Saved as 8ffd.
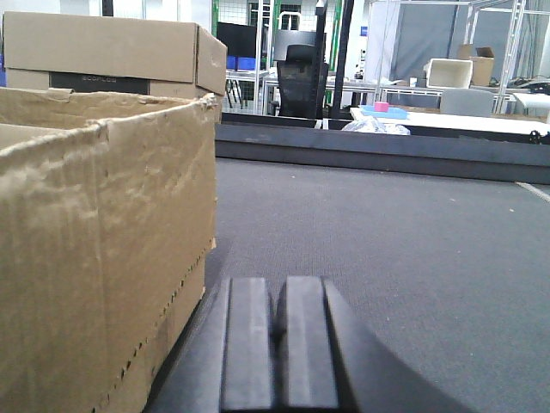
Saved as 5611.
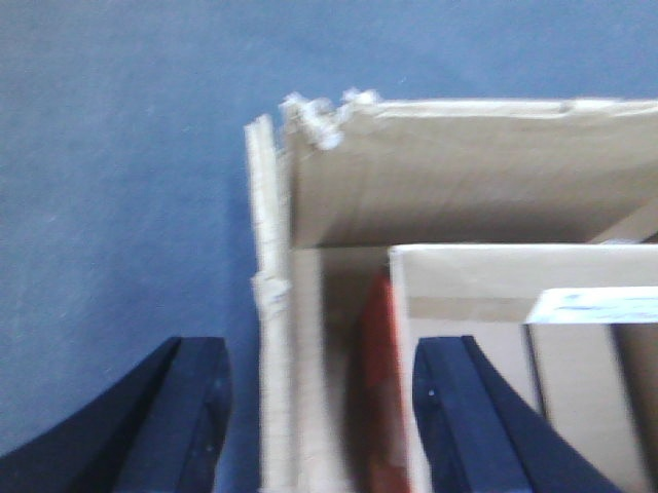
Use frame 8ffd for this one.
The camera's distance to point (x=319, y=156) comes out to 38 inches.
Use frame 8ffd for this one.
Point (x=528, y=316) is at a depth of 17 inches.
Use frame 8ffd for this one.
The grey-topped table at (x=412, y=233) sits 25 inches from the camera.
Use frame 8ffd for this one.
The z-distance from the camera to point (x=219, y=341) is 3 inches.
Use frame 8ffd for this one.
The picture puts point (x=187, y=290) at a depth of 14 inches.
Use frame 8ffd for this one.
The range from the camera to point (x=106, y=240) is 8 inches.
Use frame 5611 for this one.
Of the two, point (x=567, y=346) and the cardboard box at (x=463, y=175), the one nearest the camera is the cardboard box at (x=463, y=175).
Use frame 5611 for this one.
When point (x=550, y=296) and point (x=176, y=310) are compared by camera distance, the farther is point (x=176, y=310).
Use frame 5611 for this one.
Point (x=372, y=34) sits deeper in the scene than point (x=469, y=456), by 17 inches.
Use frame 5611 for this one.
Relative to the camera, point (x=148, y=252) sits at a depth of 15 inches.
